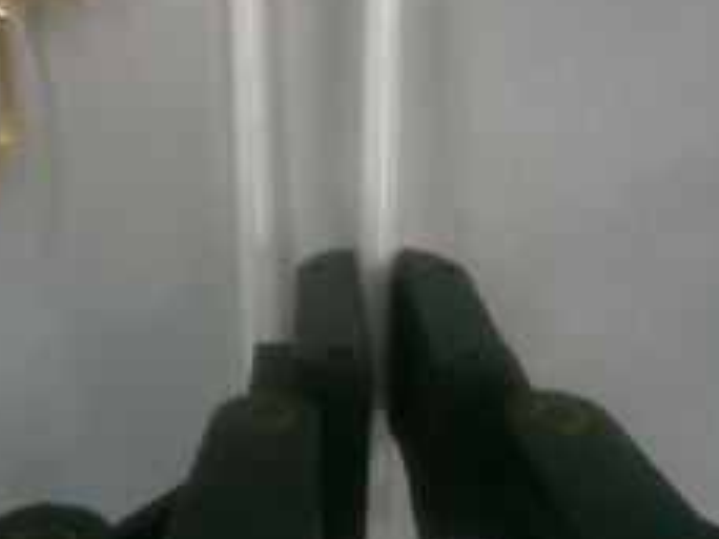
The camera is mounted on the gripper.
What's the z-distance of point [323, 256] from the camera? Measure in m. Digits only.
0.110
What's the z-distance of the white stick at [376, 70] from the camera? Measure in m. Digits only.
0.122
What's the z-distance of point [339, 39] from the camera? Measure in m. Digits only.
0.121
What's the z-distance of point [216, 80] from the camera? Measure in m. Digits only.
0.120
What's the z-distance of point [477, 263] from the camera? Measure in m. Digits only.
0.129
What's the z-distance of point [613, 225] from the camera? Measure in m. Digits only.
0.130
